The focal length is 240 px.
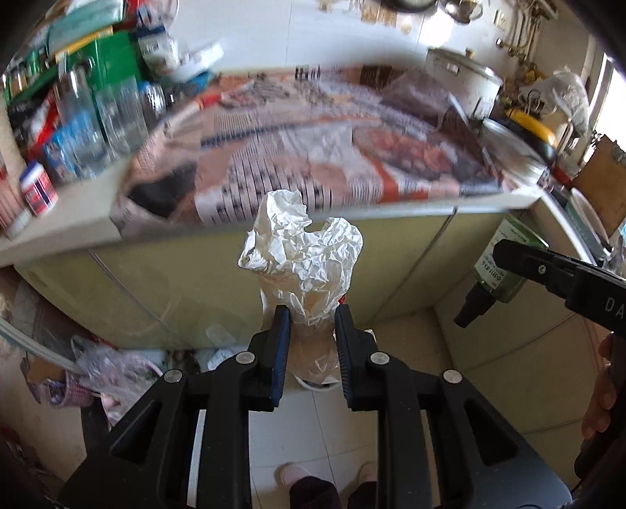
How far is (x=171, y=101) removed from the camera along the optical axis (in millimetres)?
321

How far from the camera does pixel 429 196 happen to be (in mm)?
312

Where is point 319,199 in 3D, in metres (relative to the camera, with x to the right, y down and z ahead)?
(0.007, -0.062, 0.276)

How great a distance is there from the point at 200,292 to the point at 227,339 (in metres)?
0.353

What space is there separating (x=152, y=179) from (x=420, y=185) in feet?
1.175

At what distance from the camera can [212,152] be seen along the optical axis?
29.3 cm

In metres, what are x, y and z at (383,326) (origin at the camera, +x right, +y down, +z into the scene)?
(0.286, 0.303, 0.929)

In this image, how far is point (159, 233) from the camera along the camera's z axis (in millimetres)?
262

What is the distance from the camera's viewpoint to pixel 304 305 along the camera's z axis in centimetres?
11.5

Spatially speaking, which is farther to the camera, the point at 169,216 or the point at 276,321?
the point at 169,216

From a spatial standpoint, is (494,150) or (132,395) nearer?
(494,150)

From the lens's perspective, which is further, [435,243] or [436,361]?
[436,361]

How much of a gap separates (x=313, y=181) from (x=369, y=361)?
23.6 cm

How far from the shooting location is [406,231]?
16.55 inches

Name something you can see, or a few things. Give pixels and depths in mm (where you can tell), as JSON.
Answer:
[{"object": "crumpled white paper wrapper", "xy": [303, 259], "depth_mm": 119}, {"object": "white bin", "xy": [317, 382]}, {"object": "bottle", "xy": [490, 269]}]

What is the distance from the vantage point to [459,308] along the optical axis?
790 mm

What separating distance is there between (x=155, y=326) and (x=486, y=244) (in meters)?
0.971

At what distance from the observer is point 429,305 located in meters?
0.929
